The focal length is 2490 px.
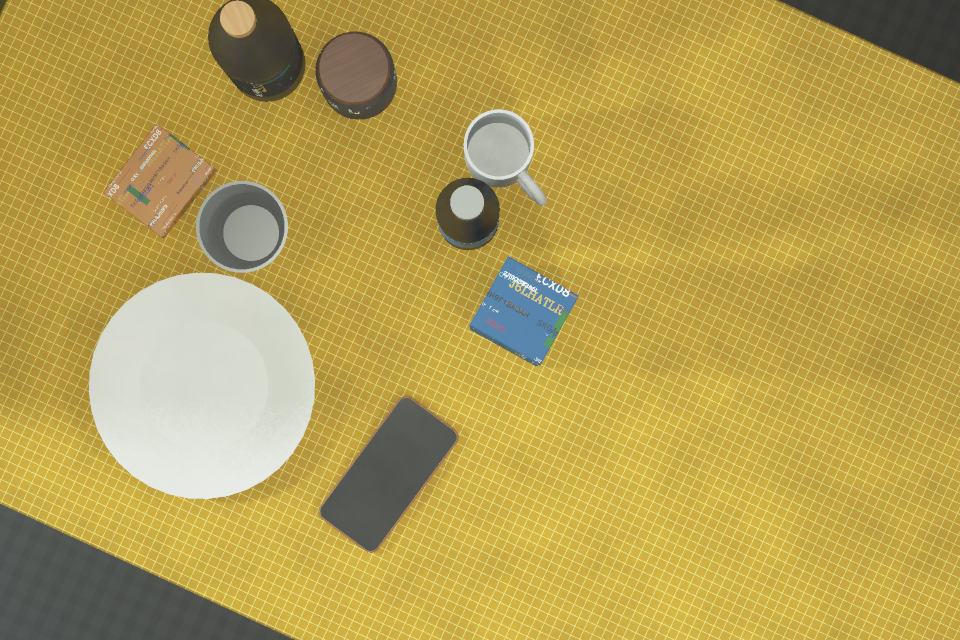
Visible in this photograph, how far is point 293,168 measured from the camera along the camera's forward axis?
2451mm

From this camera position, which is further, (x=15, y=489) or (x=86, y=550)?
(x=86, y=550)

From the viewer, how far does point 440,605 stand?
2439 mm

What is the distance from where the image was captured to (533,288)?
7.428 feet

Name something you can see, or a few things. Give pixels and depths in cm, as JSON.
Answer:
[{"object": "jar", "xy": [356, 75], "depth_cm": 234.2}, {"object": "plate", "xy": [201, 385], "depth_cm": 244.1}]

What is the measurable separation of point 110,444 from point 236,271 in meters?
0.223

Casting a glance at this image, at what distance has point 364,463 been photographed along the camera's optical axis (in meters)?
2.434

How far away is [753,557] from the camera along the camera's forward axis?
2.440 m

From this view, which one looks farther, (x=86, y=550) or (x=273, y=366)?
(x=86, y=550)

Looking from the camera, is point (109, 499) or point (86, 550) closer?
point (109, 499)

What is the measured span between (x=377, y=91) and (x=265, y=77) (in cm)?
11.7

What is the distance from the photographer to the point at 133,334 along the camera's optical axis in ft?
7.985

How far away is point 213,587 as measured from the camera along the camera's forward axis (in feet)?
8.002

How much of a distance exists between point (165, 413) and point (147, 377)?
0.130ft

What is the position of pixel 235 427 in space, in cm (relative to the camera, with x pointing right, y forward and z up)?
(-24.0, 244.0, -10.5)

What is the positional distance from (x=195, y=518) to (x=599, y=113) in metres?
0.563

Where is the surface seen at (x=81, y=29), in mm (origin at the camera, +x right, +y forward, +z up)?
(-393, 2455, 287)

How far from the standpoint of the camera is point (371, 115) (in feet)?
7.971
